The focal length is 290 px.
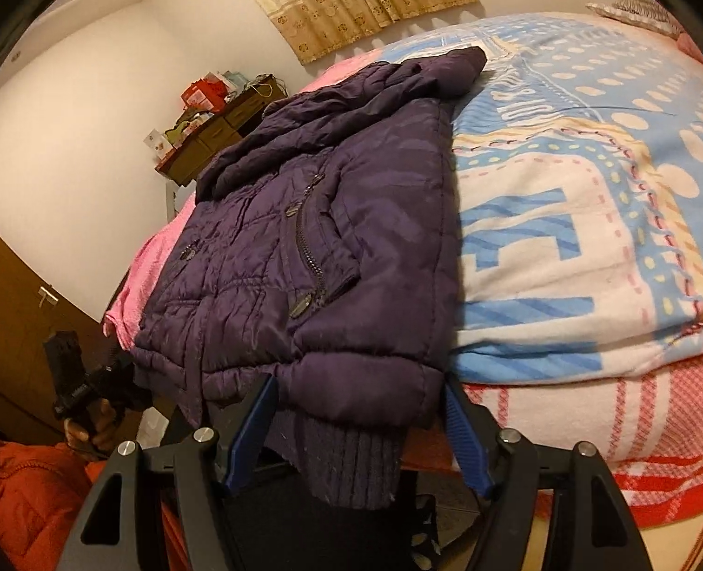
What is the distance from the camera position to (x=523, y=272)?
105 mm

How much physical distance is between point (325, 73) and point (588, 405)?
58.00 inches

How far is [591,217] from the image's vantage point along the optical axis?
9.6 centimetres

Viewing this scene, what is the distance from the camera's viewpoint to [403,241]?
0.450 ft

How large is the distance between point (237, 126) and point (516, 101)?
2.060 m

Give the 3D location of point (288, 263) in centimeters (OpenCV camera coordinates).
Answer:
(-4.0, -1.4, 18.1)

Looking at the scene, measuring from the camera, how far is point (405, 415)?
0.307 ft

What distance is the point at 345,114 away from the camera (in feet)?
0.869

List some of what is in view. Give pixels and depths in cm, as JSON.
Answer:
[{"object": "bed", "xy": [584, 215], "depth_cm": 9.9}]

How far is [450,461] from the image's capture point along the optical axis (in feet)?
0.319

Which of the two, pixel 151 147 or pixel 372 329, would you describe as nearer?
pixel 372 329

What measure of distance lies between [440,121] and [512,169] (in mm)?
88

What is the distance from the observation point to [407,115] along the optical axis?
215 mm

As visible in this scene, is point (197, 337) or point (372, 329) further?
point (197, 337)

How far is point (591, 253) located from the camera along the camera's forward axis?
0.088 metres

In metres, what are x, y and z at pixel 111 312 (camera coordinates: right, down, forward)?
(-0.489, 0.046, 0.426)

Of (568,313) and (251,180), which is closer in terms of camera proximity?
(568,313)

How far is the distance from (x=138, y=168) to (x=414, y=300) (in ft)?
7.505
